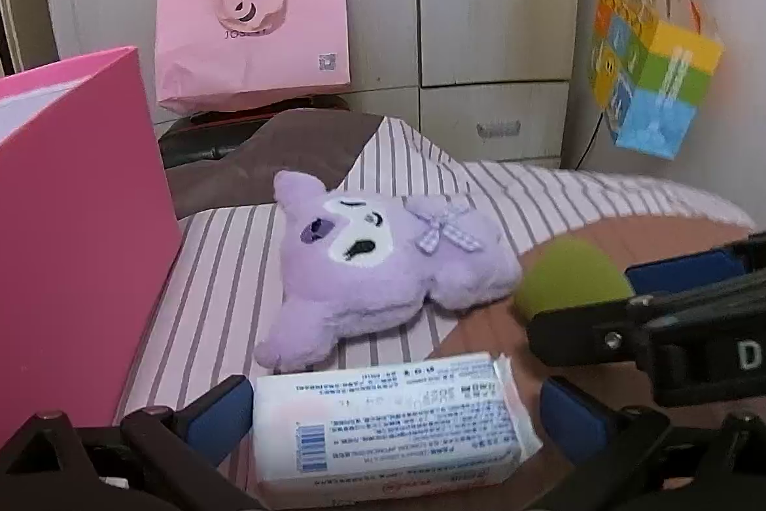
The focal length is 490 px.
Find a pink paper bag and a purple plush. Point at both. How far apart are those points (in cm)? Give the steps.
Pink paper bag: pixel (250, 25), depth ≈ 66.4 cm
Purple plush: pixel (362, 258), depth ≈ 17.9 cm
Offset across the image ≈ 42.3 cm
Depth offset = 66.4 - 17.9 = 48.5 cm
Total distance = √(offset across the image² + depth offset²) = √(42.3² + 48.5²) = 64.4 cm
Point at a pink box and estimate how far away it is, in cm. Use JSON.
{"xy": [14, 299], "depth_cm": 10.6}
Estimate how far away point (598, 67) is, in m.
0.70
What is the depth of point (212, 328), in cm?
19.8
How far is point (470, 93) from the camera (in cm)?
93.8
